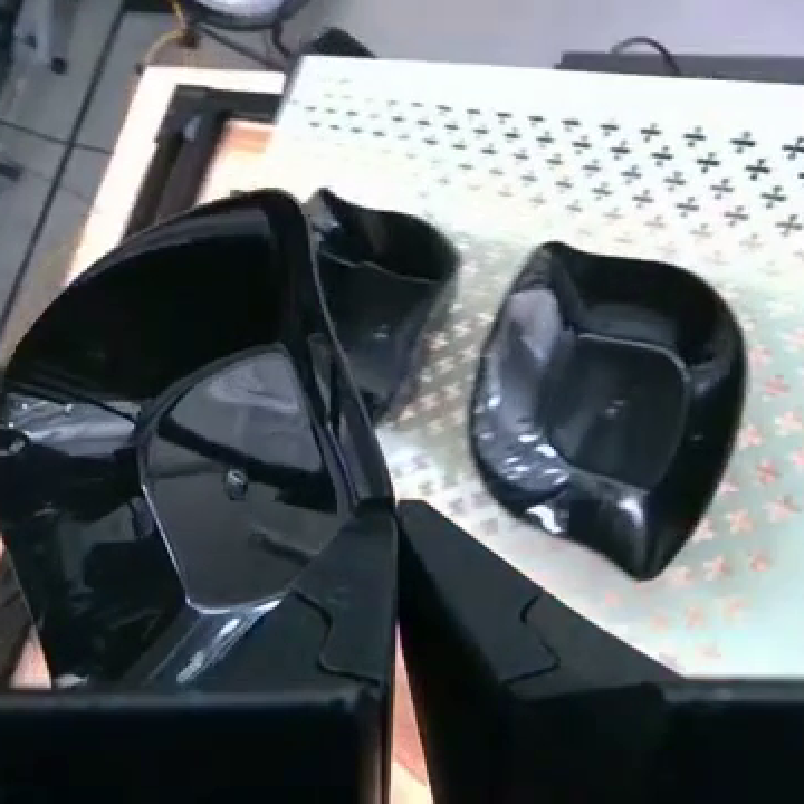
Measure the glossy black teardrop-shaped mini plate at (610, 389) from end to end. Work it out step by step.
Actual size ≈ 8.9 cm
Edges: (548, 533), (667, 266)
Apparent size = √((667 - 548)² + (533 - 266)²) = 292 px
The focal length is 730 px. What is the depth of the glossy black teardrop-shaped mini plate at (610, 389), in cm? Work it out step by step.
Distance = focal length · actual size / apparent size = 730 · 8.9 / 292 = 22.2 cm
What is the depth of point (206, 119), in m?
0.657
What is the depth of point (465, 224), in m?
0.297
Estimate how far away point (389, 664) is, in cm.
6.4
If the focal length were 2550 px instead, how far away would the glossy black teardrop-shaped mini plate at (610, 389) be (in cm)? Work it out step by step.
Distance = focal length · actual size / apparent size = 2550 · 8.9 / 292 = 77.7 cm
